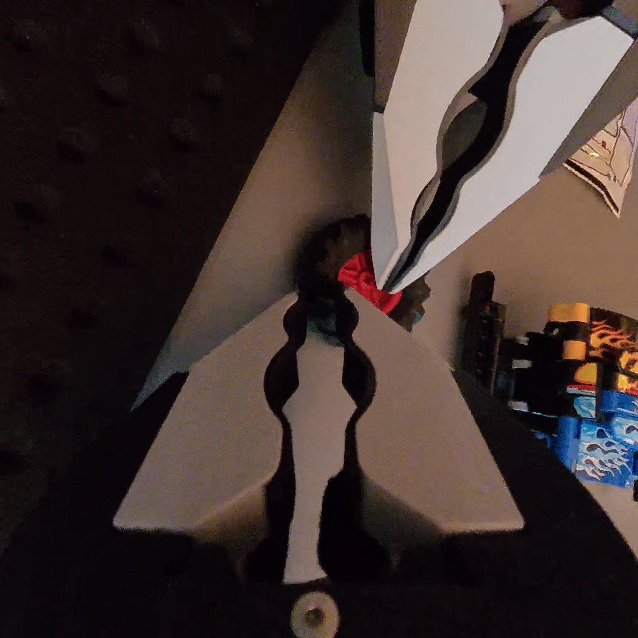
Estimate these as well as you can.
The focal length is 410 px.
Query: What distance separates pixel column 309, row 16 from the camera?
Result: 16.9 cm
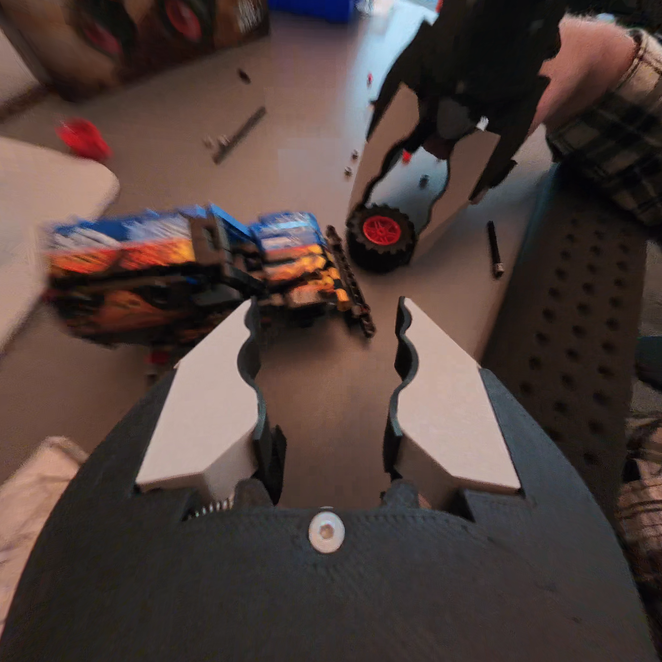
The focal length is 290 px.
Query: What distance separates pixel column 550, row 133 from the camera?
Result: 26.7 cm
